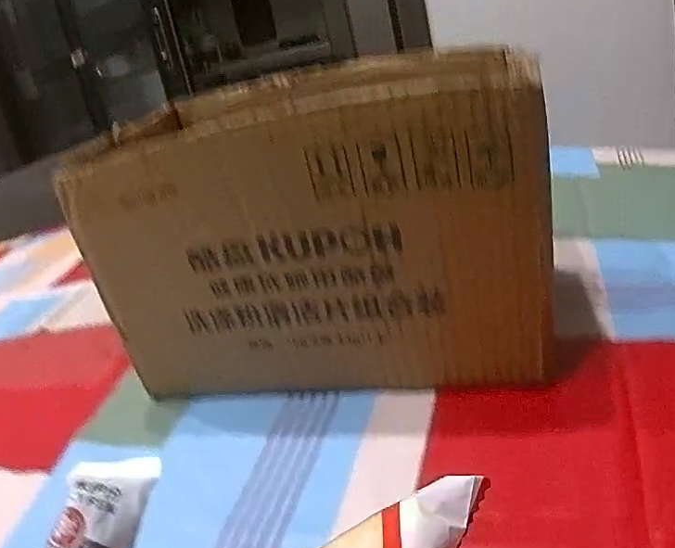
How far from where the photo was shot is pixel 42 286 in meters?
0.609

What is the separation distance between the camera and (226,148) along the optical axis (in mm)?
237

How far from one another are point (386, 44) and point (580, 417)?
55.44 inches

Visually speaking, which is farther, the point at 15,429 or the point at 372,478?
the point at 15,429

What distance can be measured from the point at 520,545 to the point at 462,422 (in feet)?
0.248

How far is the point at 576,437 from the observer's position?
0.755 ft

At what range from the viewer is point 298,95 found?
0.361m

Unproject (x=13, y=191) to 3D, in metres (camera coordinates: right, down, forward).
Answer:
(-0.609, -0.194, 0.964)

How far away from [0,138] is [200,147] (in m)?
2.012

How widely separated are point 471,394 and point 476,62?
20.0 centimetres

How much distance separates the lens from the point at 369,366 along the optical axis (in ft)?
0.915

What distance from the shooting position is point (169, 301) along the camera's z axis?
285 millimetres

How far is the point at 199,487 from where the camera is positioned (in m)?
0.253

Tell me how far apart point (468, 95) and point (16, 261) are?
30.59 inches

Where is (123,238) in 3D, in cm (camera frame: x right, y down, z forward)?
(-10.5, -2.2, 27.0)

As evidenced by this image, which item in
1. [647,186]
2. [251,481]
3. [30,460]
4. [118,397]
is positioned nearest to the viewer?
[251,481]

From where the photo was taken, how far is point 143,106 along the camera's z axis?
6.050ft

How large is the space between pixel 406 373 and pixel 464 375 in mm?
29

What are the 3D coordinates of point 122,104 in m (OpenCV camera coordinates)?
(-0.715, -0.609, 1.798)

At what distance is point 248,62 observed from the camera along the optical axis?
3453 mm

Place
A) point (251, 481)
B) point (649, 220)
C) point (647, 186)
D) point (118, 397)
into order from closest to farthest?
point (251, 481)
point (118, 397)
point (649, 220)
point (647, 186)

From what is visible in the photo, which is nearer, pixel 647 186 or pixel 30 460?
pixel 30 460

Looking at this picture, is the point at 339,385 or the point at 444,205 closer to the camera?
the point at 444,205
